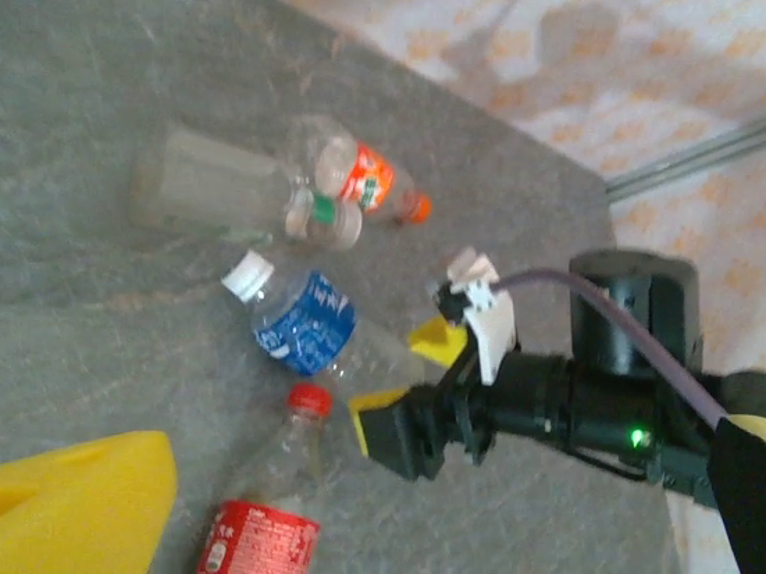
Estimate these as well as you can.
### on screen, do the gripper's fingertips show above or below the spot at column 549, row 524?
Above.

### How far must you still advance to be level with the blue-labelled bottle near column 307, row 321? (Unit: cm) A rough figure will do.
Around 23 centimetres.

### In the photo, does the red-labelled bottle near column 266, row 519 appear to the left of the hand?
Yes.

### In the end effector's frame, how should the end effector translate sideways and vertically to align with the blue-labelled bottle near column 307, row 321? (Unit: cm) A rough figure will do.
Left by 9 centimetres / down by 13 centimetres.

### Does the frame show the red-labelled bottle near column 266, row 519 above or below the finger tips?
Below.

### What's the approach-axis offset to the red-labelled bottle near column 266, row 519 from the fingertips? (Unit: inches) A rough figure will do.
Around 5 inches.

